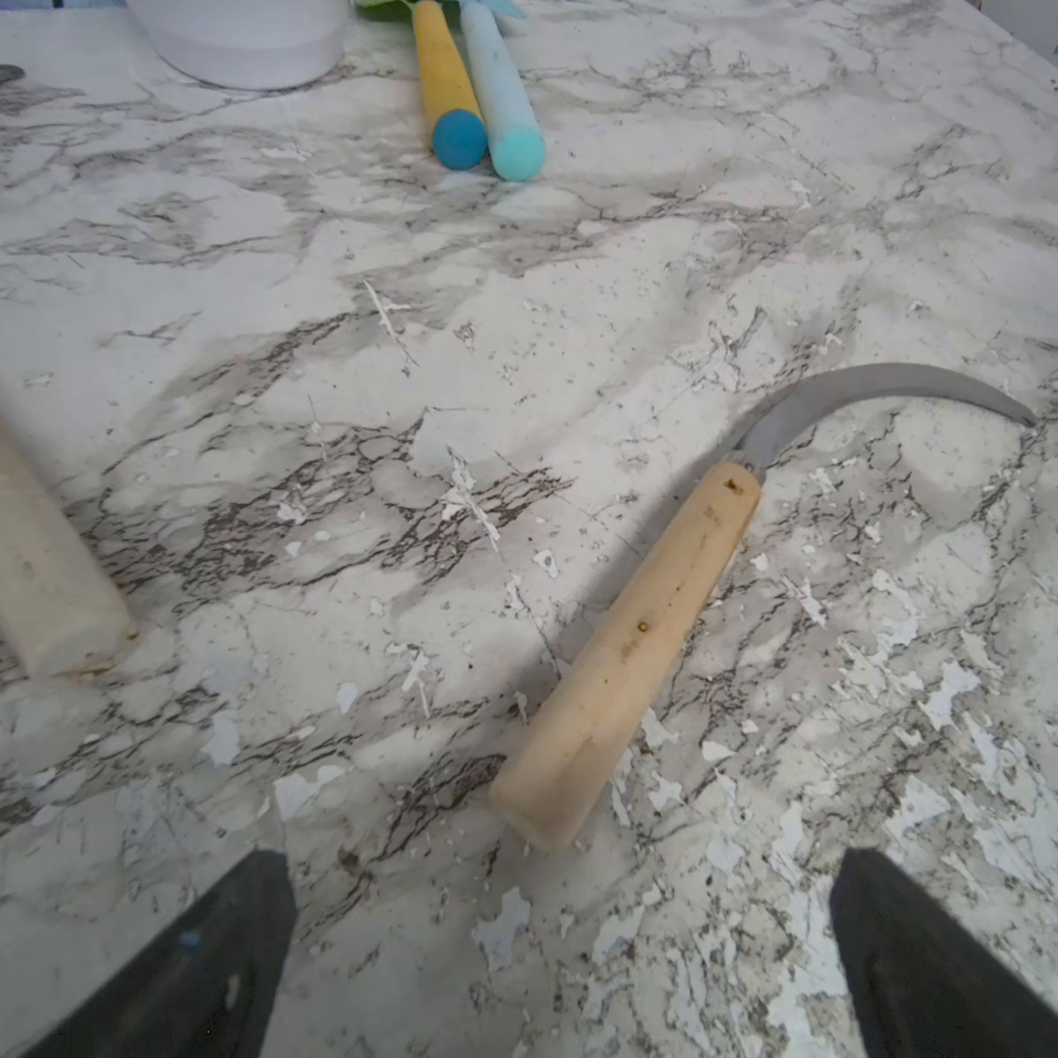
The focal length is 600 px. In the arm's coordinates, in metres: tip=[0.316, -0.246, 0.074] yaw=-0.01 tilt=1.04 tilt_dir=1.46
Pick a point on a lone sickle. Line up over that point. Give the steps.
Lone sickle: at (633, 640)
Spot straight below the gripper: (511, 896)
Gap right in the image ~ 0.027 m
Gap up in the image ~ 0.054 m
Image right, in the arm's axes = (cos(yaw), sin(yaw)) = (cos(-0.01), sin(-0.01)) = (1.000, -0.010)
Image up, in the arm's axes = (-sin(yaw), cos(yaw)) = (0.010, 1.000)
Move = gap right * image right + gap up * image up = 0.027 * (1.000, -0.010) + 0.054 * (0.010, 1.000) = (0.028, 0.054) m
Target = tip + move = (0.316, -0.246) + (0.028, 0.054) = (0.344, -0.192) m
Length of the move = sqrt(0.028**2 + 0.054**2) = 0.061 m
Already lined up (within 0.02 m)? 0.061 >= 0.02, so no
